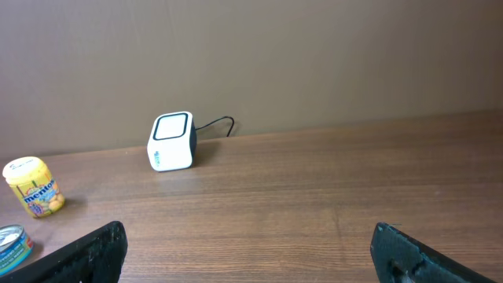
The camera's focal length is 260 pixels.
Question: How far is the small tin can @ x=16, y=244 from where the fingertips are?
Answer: Approx. 42.6 cm.

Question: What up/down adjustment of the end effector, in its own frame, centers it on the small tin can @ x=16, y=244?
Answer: Down 20.6 cm.

